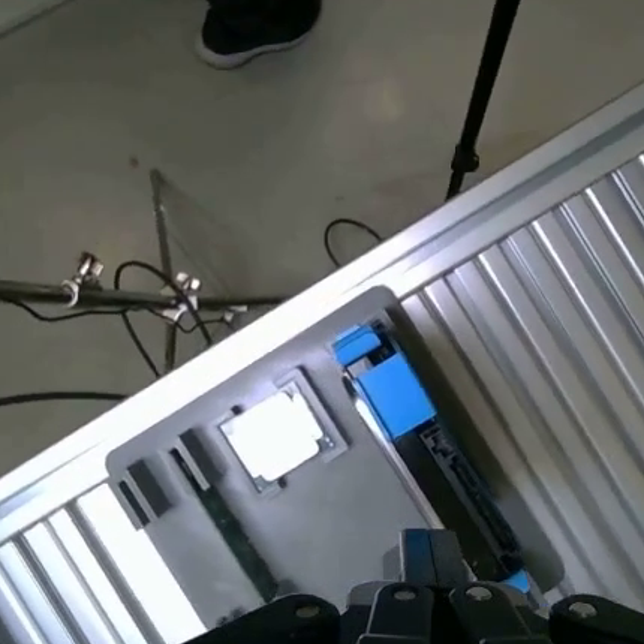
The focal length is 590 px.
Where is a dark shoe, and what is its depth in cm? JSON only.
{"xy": [256, 17], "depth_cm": 115.9}
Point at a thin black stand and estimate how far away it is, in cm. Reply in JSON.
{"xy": [488, 92], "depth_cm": 62.7}
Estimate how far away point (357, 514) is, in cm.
36.3
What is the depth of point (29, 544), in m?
0.370
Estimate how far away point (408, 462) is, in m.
0.216
